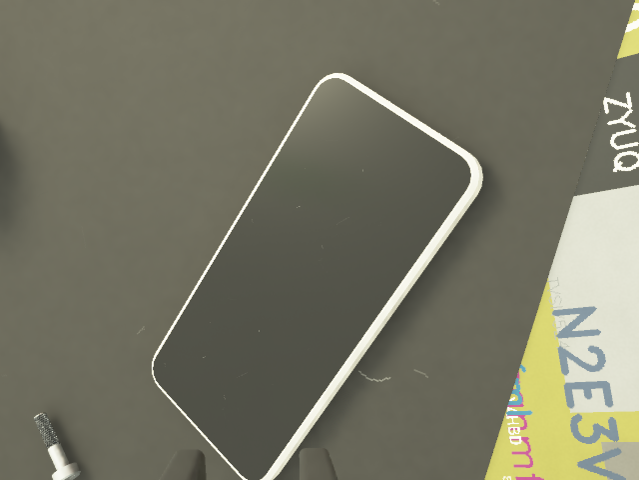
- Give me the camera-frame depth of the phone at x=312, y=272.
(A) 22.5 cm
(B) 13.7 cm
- A
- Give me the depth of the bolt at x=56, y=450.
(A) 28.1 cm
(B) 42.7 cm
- A
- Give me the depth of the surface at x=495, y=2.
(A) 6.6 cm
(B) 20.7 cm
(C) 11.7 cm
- B
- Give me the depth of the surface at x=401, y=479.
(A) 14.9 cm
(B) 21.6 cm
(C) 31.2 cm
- B
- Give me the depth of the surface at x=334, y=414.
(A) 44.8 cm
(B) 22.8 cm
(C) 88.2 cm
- B
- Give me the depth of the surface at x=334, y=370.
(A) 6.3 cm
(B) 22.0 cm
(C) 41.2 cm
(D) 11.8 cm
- B
